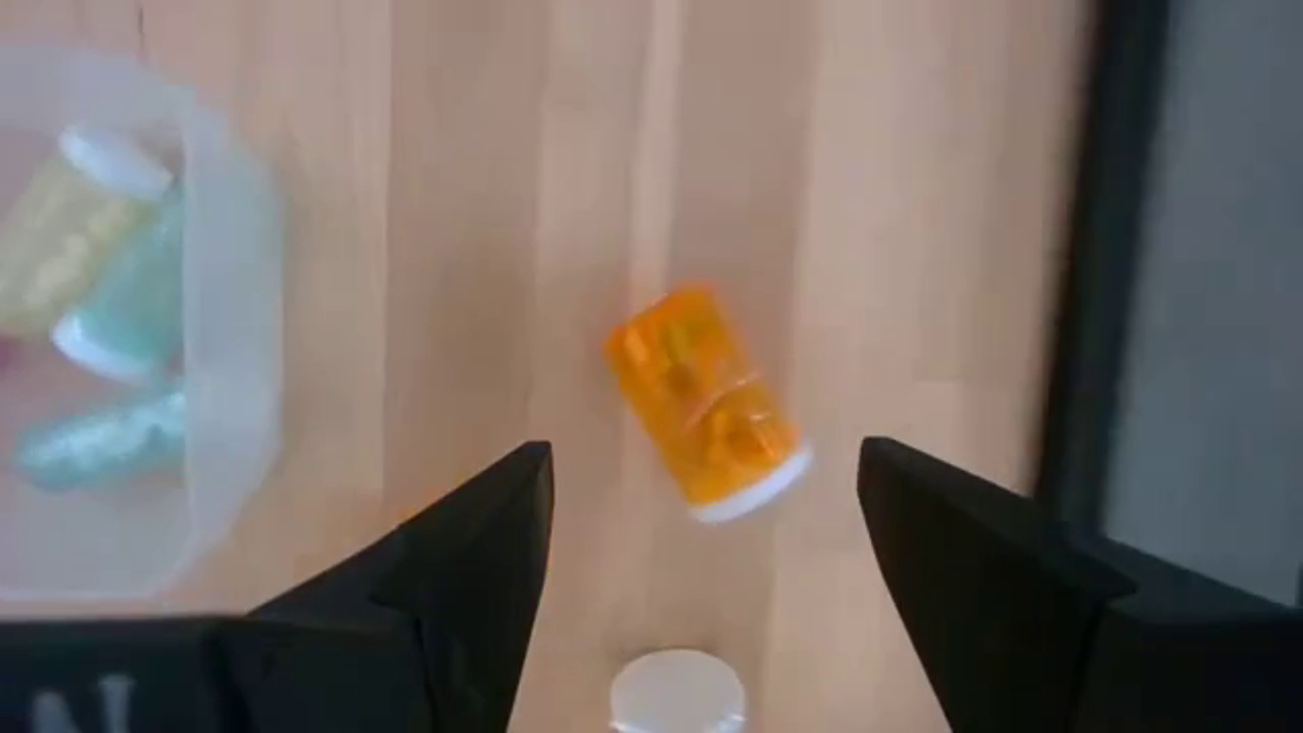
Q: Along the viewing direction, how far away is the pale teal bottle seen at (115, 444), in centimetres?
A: approximately 19.5 cm
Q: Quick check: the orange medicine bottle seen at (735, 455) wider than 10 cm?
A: no
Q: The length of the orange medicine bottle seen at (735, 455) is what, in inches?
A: approximately 2.9 in
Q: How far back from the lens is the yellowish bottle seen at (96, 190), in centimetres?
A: approximately 19.6 cm
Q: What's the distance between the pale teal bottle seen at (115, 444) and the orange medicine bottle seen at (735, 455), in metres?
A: approximately 0.186 m
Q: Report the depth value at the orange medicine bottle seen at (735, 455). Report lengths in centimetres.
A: approximately 20.6 cm
